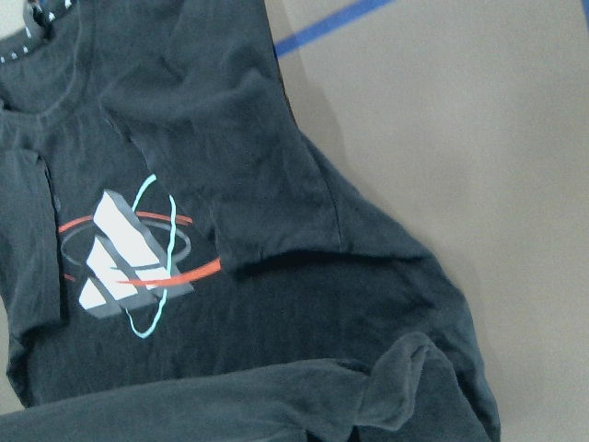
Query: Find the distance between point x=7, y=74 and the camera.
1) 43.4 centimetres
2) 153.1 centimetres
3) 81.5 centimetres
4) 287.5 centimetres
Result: 1)
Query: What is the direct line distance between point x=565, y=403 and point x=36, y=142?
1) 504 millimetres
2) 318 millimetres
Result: 1)
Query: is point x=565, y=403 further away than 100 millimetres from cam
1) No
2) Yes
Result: 2)
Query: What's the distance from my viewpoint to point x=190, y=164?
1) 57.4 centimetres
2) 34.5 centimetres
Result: 2)
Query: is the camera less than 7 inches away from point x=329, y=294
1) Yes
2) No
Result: 2)
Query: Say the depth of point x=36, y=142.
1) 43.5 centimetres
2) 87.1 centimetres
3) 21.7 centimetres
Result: 1)
